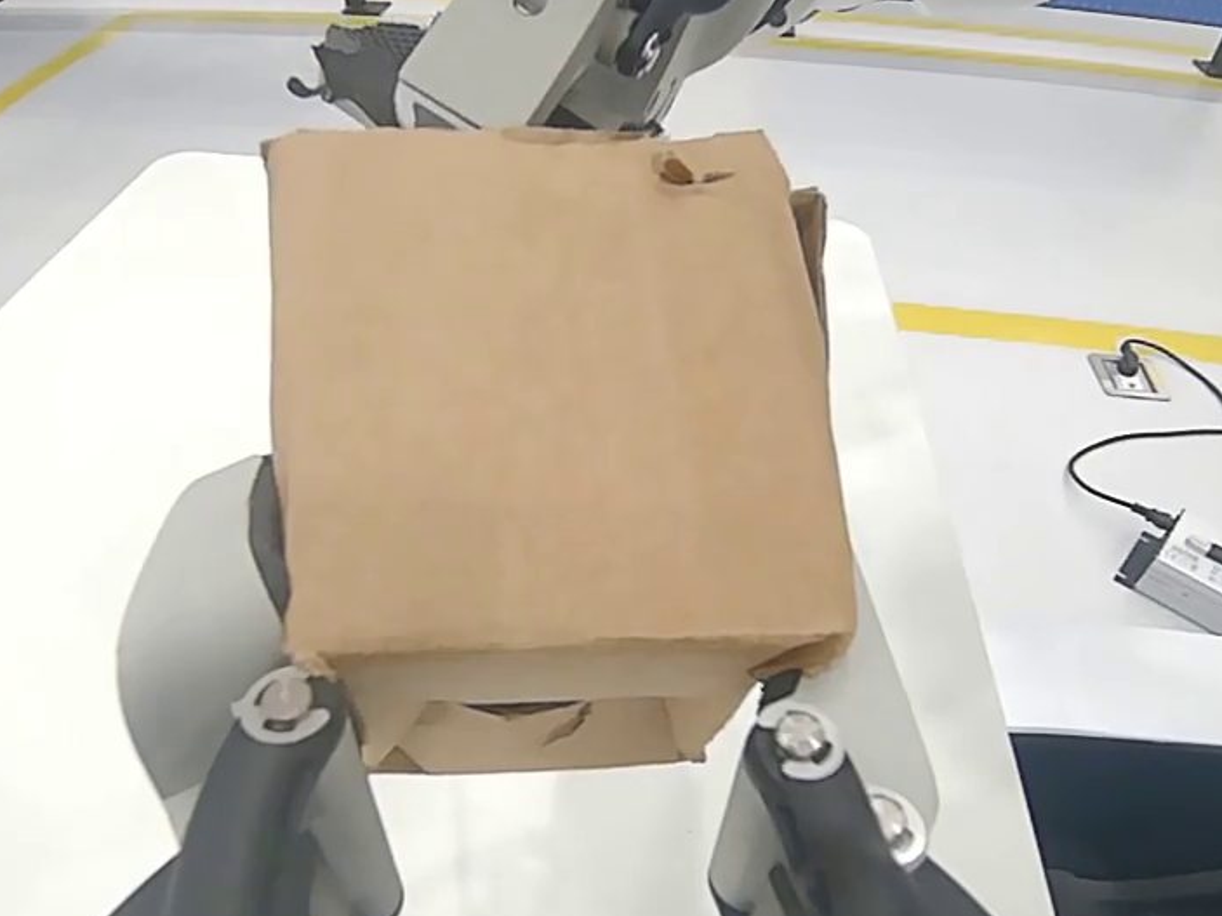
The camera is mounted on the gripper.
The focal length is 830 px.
Operator: What gripper opening do I need for the brown carton near [558, 477]?
Robot: 7.0 cm
